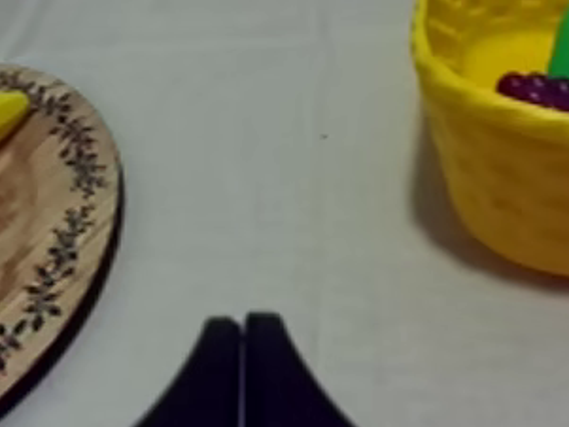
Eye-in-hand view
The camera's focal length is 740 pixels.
### Let me know the depth of the spot at x=42, y=293. In inches, please.
12.9 inches

### I'd like to know the distance between the spot at x=509, y=114 and the spot at x=42, y=293. In inches, please.
8.6 inches

### Find the depth of the spot at x=72, y=155. In inches, please.
15.3 inches

### How far back from the lens is the spot at x=167, y=172 (inches)?
15.2 inches

### Tell me how far it is between the spot at x=167, y=172 and the spot at x=53, y=322. In inches, please.
4.3 inches

### How far does the camera sit from the spot at x=53, y=322 (inches)?
12.4 inches

### Is the distance from the camera to the spot at x=159, y=269 greater than the distance to the spot at x=562, y=161?
Yes

### Say the depth of the spot at x=509, y=114. In inches, please.
9.6 inches

